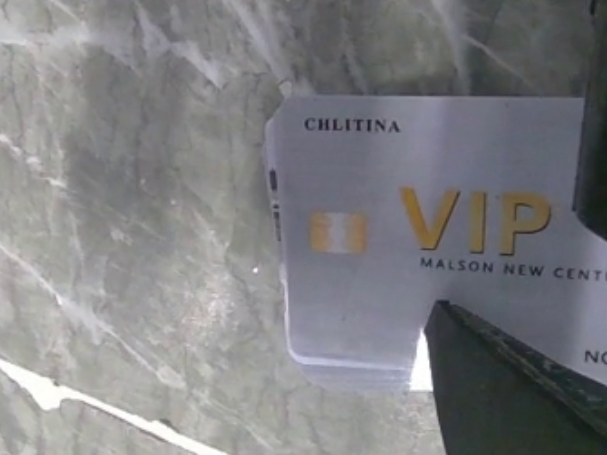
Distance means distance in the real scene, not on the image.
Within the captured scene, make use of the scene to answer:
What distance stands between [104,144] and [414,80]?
69mm

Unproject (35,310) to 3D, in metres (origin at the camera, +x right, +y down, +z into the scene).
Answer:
(-0.067, 0.021, 0.190)

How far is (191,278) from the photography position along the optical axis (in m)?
0.175

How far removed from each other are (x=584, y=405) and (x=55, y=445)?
15.1 centimetres

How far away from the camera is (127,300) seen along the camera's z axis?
0.182 metres

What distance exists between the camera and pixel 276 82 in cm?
15.4

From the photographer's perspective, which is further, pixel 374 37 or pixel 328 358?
pixel 328 358

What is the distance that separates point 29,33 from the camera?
165mm

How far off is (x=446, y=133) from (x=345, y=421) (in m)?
0.070

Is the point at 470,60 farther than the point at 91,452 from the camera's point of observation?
No

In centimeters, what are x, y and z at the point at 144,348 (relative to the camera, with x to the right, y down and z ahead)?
(-3.8, 2.9, 18.5)

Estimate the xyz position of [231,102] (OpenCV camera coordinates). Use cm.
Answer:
(-1.5, -2.5, 15.8)

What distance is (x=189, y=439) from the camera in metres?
0.190

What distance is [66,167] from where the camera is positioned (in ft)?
0.571

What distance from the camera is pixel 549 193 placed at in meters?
0.143

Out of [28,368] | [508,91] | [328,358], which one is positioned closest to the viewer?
[508,91]

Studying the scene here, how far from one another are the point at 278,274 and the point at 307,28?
0.171 ft

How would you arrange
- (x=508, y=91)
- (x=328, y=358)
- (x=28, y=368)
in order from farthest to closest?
(x=28, y=368) → (x=328, y=358) → (x=508, y=91)

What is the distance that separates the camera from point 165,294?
178 millimetres

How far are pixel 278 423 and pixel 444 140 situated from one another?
0.256 ft

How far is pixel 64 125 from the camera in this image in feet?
0.560

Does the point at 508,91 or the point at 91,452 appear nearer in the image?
the point at 508,91
